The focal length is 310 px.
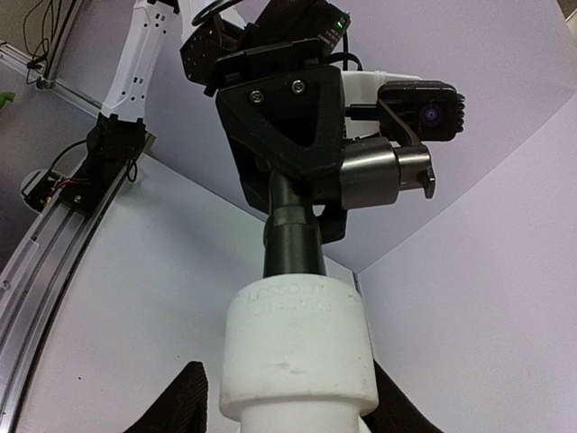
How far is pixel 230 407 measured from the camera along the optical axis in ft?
0.191

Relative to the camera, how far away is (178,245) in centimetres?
57.8

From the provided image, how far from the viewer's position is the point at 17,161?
403mm

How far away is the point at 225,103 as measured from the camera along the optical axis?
13.7cm

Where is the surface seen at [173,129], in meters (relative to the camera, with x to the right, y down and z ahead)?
(-0.242, -0.196, 0.648)

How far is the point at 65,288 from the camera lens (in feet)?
1.221

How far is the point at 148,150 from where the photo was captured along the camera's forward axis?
670 millimetres

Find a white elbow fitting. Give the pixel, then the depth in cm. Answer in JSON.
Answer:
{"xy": [302, 347], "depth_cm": 5.9}

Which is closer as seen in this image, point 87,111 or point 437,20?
point 437,20

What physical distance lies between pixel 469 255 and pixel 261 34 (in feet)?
2.492

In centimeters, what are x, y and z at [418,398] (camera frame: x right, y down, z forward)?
(33.5, 44.3, 62.2)

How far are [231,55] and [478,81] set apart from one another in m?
0.685

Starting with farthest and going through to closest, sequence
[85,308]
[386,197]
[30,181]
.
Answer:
[30,181] → [85,308] → [386,197]

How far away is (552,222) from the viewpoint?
54.6 centimetres

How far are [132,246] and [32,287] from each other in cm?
19.8

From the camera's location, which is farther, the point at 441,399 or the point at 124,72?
the point at 441,399

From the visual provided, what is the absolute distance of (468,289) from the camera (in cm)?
67.8

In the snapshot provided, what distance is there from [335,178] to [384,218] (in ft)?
2.591
